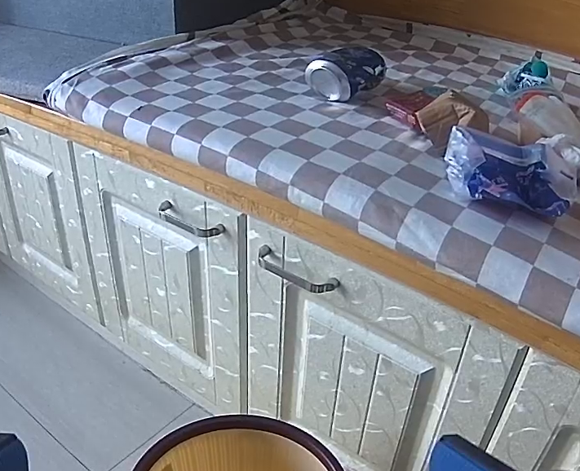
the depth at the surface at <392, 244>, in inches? Roughly 21.2 in.
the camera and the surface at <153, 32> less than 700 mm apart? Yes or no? No.
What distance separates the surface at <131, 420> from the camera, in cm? 99.3 cm, roughly.
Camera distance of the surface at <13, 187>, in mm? Looks like 1094 mm.
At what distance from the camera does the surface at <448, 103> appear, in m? About 0.621 m.
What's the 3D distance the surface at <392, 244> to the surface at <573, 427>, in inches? Just about 10.1 in.
